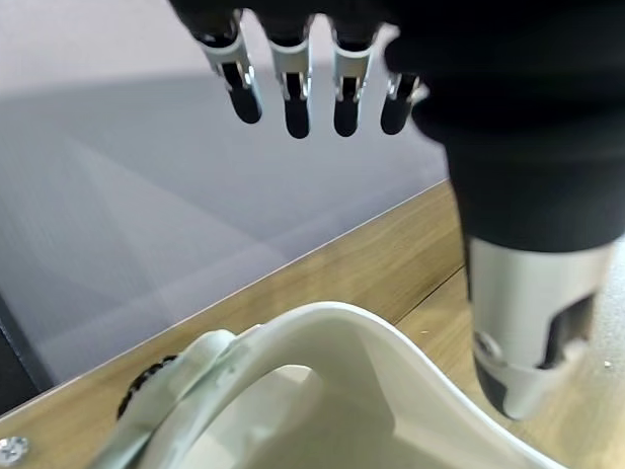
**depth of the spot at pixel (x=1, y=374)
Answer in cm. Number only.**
30.6

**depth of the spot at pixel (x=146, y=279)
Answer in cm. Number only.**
41.2

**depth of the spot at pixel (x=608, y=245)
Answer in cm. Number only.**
5.8

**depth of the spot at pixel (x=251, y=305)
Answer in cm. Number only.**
33.8

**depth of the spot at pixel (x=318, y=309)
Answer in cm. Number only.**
14.4

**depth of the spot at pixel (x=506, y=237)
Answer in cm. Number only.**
6.2

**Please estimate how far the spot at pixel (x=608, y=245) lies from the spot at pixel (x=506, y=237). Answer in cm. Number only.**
1.7

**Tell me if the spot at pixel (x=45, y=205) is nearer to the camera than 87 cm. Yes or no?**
Yes.

